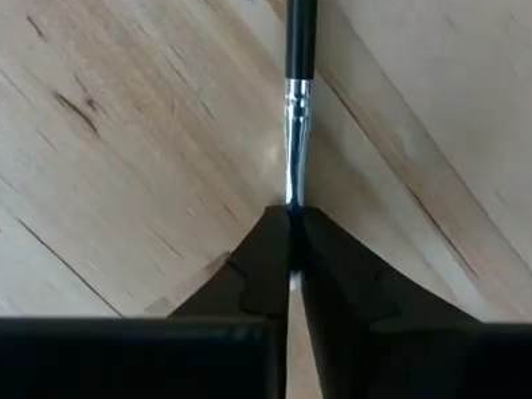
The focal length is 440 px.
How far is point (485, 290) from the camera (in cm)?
10.3
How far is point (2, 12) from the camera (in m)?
0.085
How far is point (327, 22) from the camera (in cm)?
8.6
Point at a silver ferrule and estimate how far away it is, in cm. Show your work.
Location: (297, 92)
Opposite edges: (298, 79), (298, 204)
Apparent span = 204 - 79 = 125 px
True span ≈ 2.7 cm
Depth = focal length × true span / apparent span = 440 × 2.7 / 125 = 9.5 cm
